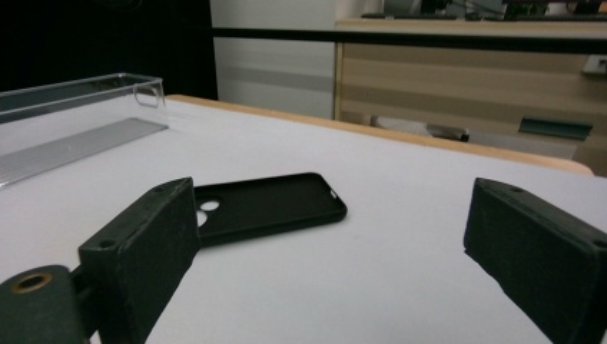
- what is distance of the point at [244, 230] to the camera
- The point at [244, 230] sits about 24.3 cm away.
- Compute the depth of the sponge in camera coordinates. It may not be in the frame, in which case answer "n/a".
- n/a
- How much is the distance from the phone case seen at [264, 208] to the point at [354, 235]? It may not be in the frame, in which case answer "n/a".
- I get 8.5 cm.
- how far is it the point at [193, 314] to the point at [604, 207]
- About 35.6 cm apart.
